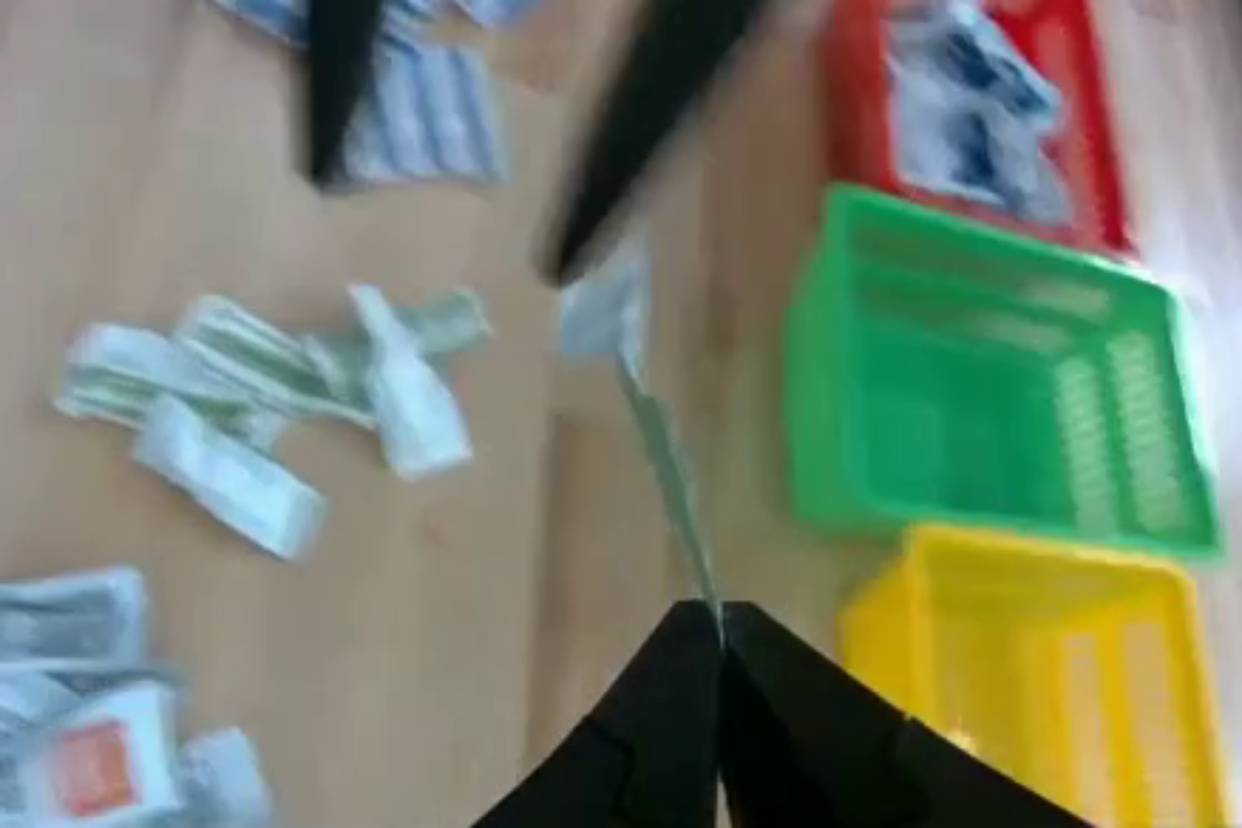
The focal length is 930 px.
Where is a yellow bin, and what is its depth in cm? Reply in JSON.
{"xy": [1022, 636], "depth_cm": 33.7}
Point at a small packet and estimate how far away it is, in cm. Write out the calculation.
Pixel: (245, 489)
Edge pixels: (145, 423), (313, 535)
Apparent span = √((313 - 145)² + (535 - 423)²) = 202 px
True span ≈ 5.3 cm
Distance = focal length · true span / apparent span = 930 · 5.3 / 202 = 24.4 cm
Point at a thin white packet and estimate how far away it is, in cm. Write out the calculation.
Pixel: (409, 395)
Edge pixels: (393, 312), (433, 472)
Apparent span = √((433 - 393)² + (472 - 312)²) = 165 px
True span ≈ 5.1 cm
Distance = focal length · true span / apparent span = 930 · 5.1 / 165 = 28.7 cm
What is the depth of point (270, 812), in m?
0.237
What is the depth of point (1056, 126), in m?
0.382
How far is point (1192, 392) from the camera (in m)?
0.334
